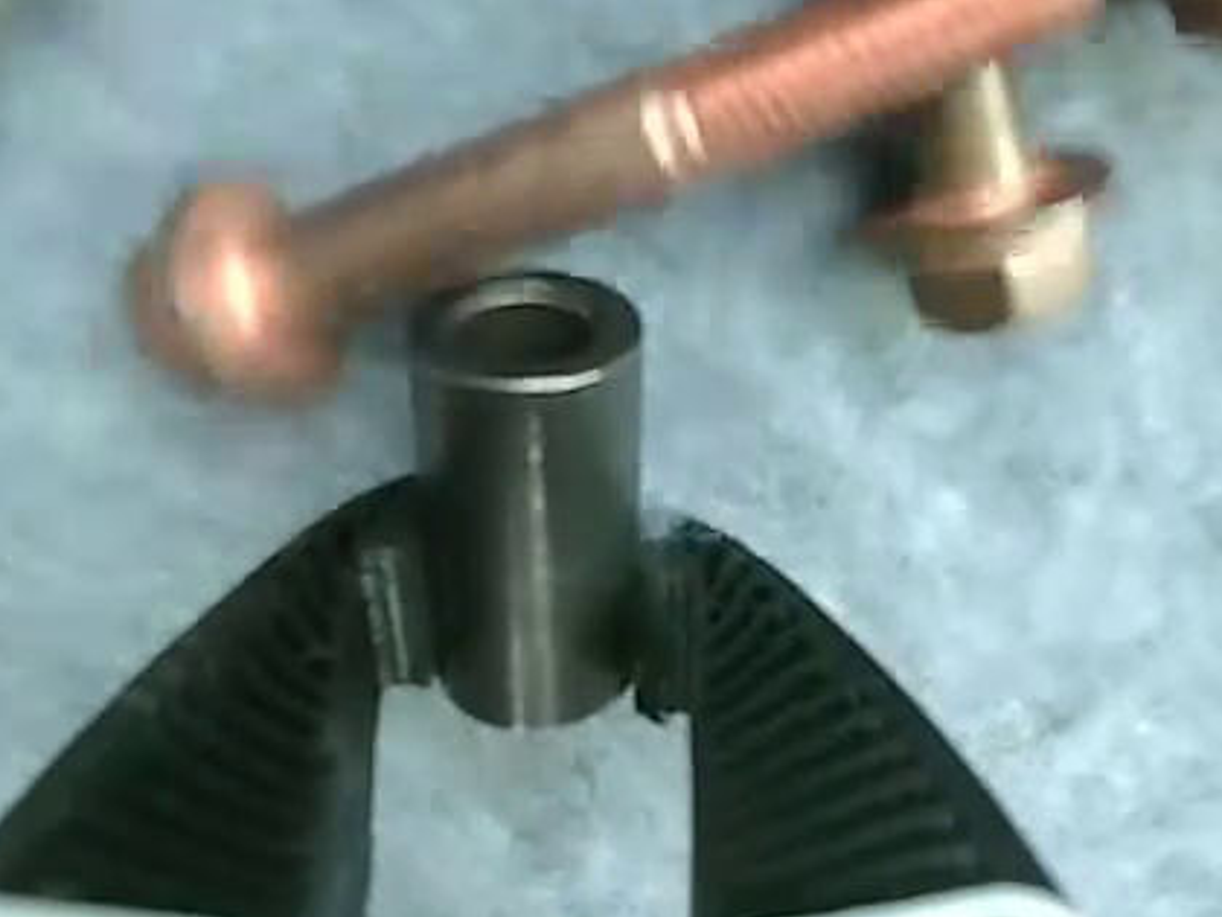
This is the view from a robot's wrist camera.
What gripper opening do I need for the black cylindrical metal sleeve at (542, 452), in inches? Format: JSON
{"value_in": 0.7}
Estimate how far from the lens the black cylindrical metal sleeve at (542, 452) is. Give it in inches. Format: JSON
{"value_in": 4.0}
From the image, estimate how long the black cylindrical metal sleeve at (542, 452) really is. Give it in inches. Format: JSON
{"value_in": 1.5}
